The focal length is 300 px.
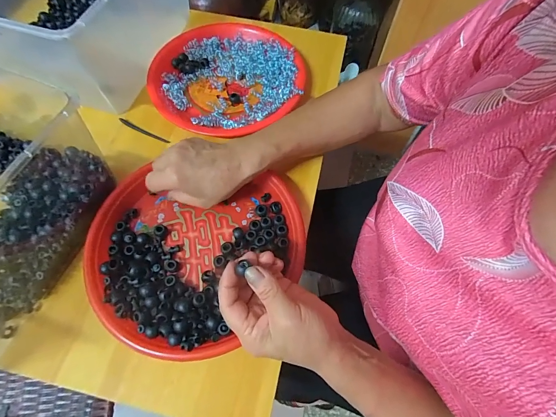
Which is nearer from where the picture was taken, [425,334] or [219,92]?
[425,334]

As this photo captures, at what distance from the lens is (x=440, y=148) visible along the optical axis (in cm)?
22.6

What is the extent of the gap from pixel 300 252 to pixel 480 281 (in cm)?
17.4

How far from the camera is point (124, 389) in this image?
11.59 inches

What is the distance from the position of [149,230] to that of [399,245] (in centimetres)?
28.5

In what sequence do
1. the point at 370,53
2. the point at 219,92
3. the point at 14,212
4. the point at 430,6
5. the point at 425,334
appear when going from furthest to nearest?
the point at 370,53 → the point at 430,6 → the point at 219,92 → the point at 14,212 → the point at 425,334

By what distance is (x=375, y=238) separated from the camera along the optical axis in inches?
14.08

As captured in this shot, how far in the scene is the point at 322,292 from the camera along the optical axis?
75.3cm

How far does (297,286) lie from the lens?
29.7 centimetres

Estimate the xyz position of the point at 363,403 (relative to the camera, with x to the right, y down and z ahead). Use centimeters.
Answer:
(7.3, 16.6, 25.4)

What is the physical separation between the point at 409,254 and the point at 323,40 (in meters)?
0.453

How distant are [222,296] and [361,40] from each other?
1.062 metres

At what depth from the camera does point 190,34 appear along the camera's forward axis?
488 mm

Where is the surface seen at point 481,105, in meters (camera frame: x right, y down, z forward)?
(0.138, -0.070, 0.202)

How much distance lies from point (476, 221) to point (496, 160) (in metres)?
0.043

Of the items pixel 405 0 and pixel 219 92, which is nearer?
pixel 219 92

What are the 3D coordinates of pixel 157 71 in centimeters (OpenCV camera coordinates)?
(-18.5, -21.1, 45.9)

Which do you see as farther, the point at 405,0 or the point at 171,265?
the point at 405,0

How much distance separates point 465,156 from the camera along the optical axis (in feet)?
0.662

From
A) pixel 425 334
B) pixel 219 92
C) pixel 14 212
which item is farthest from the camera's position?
pixel 219 92

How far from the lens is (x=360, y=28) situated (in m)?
1.053

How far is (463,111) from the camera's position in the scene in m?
0.216

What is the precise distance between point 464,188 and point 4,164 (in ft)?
1.731
